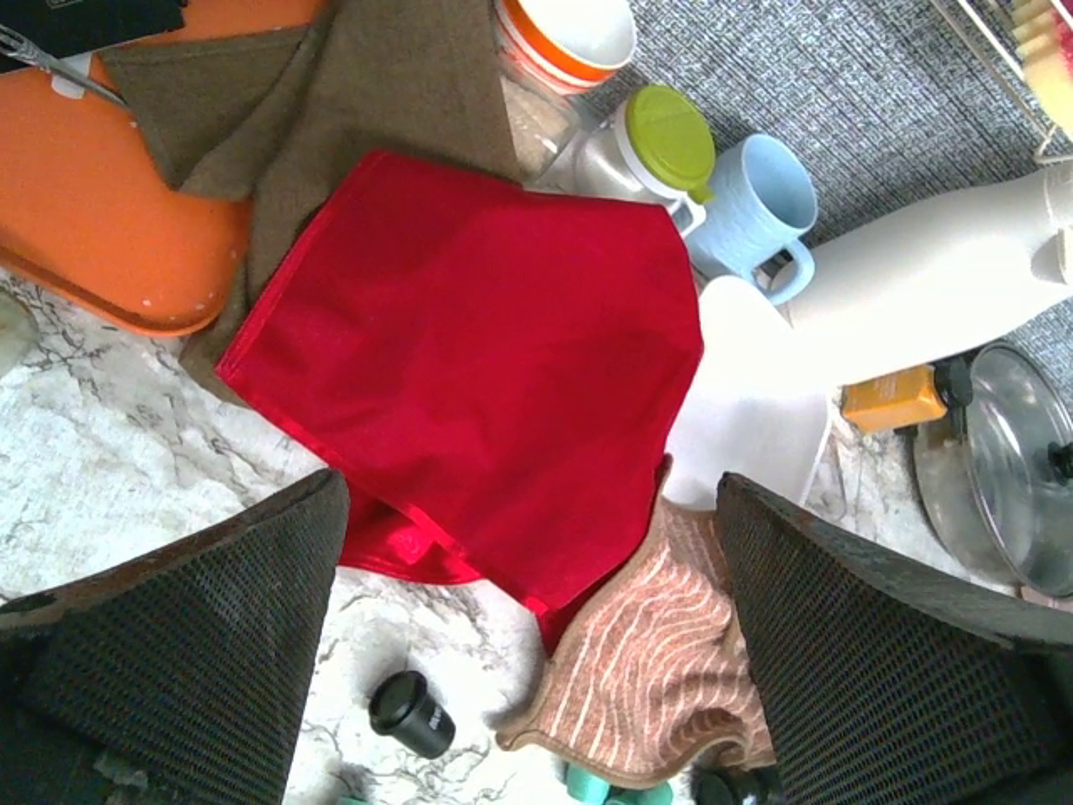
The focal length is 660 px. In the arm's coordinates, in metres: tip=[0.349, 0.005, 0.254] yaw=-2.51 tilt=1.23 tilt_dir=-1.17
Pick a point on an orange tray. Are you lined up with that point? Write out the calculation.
Orange tray: at (139, 252)
Where the gripper would land if lowered vertically: (277, 548)
Gap right in the picture ≈ -0.088 m
Gap up in the picture ≈ 0.150 m
Picture right, in the arm's axes = (cos(yaw), sin(yaw)) = (cos(-2.51), sin(-2.51)) = (-0.807, -0.590)
Picture up, in the arm's axes = (-sin(yaw), cos(yaw)) = (0.590, -0.807)
Move = gap right × picture right + gap up × picture up = -0.088 × (-0.807, -0.590) + 0.150 × (0.590, -0.807) = (0.160, -0.069) m
New position = tip + move = (0.349, 0.005) + (0.160, -0.069) = (0.509, -0.064) m
Distance to move = √(0.160² + (-0.069)²) = 0.174 m
Lined up (within 0.02 m)? 0.174 ≥ 0.02, so no
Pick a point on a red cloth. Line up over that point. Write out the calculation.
Red cloth: at (475, 342)
Where the gripper would land if lowered vertically: (277, 548)
Gap right in the picture ≈ 0.093 m
Gap up in the picture ≈ 0.123 m
Picture right, in the arm's axes = (cos(yaw), sin(yaw)) = (cos(-2.51), sin(-2.51)) = (-0.807, -0.590)
Picture up, in the arm's axes = (-sin(yaw), cos(yaw)) = (0.590, -0.807)
Move = gap right × picture right + gap up × picture up = 0.093 × (-0.807, -0.590) + 0.123 × (0.590, -0.807) = (-0.002, -0.154) m
New position = tip + move = (0.349, 0.005) + (-0.002, -0.154) = (0.347, -0.149) m
Distance to move = √((-0.002)² + (-0.154)²) = 0.154 m
Lined up before the move (within 0.02 m)? 0.154 ≥ 0.02, so no
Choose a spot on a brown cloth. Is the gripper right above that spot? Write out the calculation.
Brown cloth: at (270, 116)
Where the gripper would land if lowered vertically: (277, 548)
Gap right in the picture ≈ -0.035 m
Gap up in the picture ≈ 0.251 m
Picture right, in the arm's axes = (cos(yaw), sin(yaw)) = (cos(-2.51), sin(-2.51)) = (-0.807, -0.590)
Picture up, in the arm's axes = (-sin(yaw), cos(yaw)) = (0.590, -0.807)
Move = gap right × picture right + gap up × picture up = -0.035 × (-0.807, -0.590) + 0.251 × (0.590, -0.807) = (0.176, -0.182) m
New position = tip + move = (0.349, 0.005) + (0.176, -0.182) = (0.525, -0.177) m
Distance to move = √(0.176² + (-0.182)²) = 0.253 m
Lined up (within 0.02 m)? 0.253 ≥ 0.02, so no
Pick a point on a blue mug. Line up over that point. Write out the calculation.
Blue mug: at (761, 208)
Where the gripper would land if lowered vertically: (277, 548)
Gap right in the picture ≈ 0.311 m
Gap up in the picture ≈ 0.263 m
Picture right, in the arm's axes = (cos(yaw), sin(yaw)) = (cos(-2.51), sin(-2.51)) = (-0.807, -0.590)
Picture up, in the arm's axes = (-sin(yaw), cos(yaw)) = (0.590, -0.807)
Move = gap right × picture right + gap up × picture up = 0.311 × (-0.807, -0.590) + 0.263 × (0.590, -0.807) = (-0.096, -0.396) m
New position = tip + move = (0.349, 0.005) + (-0.096, -0.396) = (0.253, -0.391) m
Distance to move = √((-0.096)² + (-0.396)²) = 0.407 m
Lined up before the move (within 0.02 m)? 0.407 ≥ 0.02, so no
